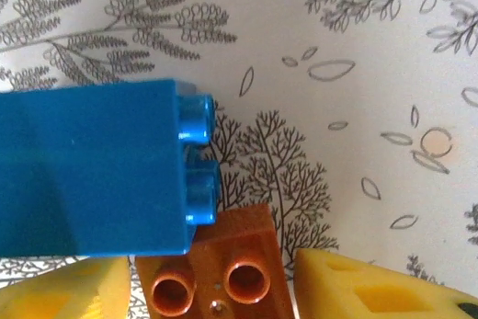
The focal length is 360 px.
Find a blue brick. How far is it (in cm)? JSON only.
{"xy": [85, 167], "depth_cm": 6.4}
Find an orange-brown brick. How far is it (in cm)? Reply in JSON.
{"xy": [219, 296], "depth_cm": 7.5}
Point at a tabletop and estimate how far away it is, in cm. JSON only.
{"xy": [370, 48], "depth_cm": 8.8}
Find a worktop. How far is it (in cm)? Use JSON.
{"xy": [370, 20], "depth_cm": 8.7}
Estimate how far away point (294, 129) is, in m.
0.092
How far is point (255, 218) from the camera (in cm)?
8.2
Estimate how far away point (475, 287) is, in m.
0.092
